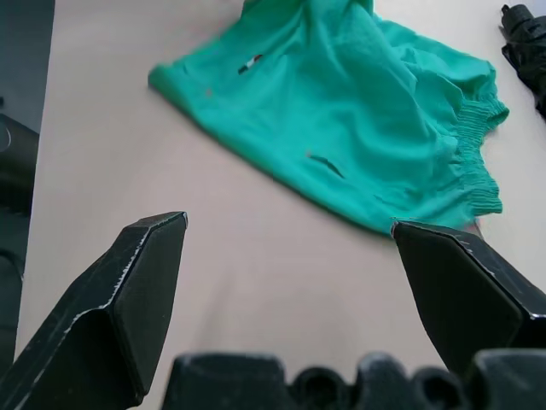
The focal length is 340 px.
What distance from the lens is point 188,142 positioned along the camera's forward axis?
0.263m

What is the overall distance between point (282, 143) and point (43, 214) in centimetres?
18.3

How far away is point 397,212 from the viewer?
28.7 cm

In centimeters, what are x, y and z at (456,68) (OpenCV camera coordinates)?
(22.6, -16.4, 40.7)

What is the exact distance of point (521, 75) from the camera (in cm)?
51.2

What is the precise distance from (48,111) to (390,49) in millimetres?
303

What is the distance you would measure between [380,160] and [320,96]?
87 mm

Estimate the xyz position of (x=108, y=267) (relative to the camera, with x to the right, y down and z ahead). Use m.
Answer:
(-0.030, 0.012, 0.062)

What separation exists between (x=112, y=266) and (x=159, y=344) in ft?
0.079

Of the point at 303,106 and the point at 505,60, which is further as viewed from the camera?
the point at 505,60

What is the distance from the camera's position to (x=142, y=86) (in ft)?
0.914

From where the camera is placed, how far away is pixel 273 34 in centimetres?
34.1

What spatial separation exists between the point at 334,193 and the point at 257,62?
15.1 cm

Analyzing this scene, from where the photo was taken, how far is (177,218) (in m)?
0.095

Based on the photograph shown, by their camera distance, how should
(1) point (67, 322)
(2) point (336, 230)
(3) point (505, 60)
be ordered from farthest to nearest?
(3) point (505, 60)
(2) point (336, 230)
(1) point (67, 322)

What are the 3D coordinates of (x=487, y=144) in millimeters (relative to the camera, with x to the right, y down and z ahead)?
(269, -73, 417)

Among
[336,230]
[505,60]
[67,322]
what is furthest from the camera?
[505,60]

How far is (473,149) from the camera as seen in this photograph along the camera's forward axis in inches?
13.81

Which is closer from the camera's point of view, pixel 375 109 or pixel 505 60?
pixel 375 109

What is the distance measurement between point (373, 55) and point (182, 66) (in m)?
0.179

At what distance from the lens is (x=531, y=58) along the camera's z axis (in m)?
0.505

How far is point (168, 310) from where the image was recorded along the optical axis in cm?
8.3

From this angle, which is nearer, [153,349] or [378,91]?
[153,349]
